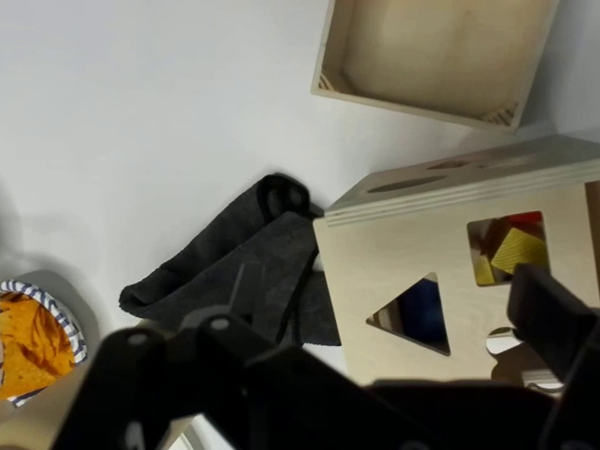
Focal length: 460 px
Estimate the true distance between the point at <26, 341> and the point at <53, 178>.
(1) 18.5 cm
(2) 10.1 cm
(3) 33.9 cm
1
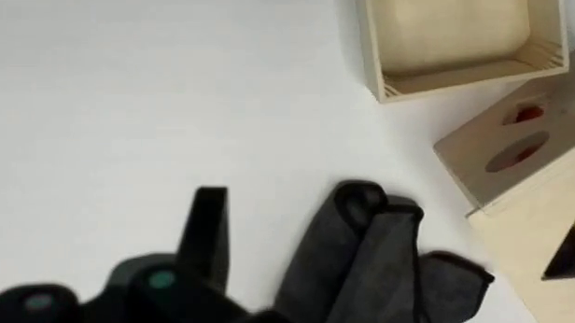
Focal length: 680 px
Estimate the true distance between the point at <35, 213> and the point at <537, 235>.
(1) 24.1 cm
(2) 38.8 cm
2
